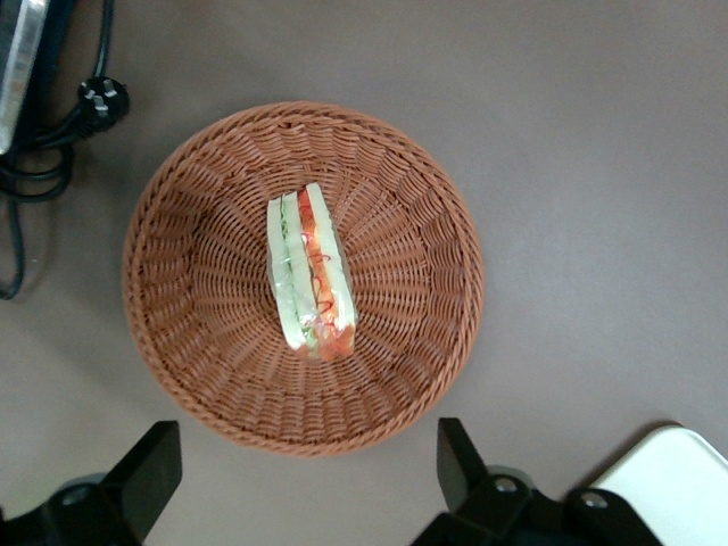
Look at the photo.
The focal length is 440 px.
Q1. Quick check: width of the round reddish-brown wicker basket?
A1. I'd put it at 289 millimeters.

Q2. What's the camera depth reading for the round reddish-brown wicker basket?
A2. The camera is 404 millimeters from the round reddish-brown wicker basket.

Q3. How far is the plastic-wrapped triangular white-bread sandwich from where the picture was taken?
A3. Depth: 305 millimeters.

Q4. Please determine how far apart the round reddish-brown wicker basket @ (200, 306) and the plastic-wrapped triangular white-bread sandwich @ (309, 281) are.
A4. Approximately 152 millimeters.

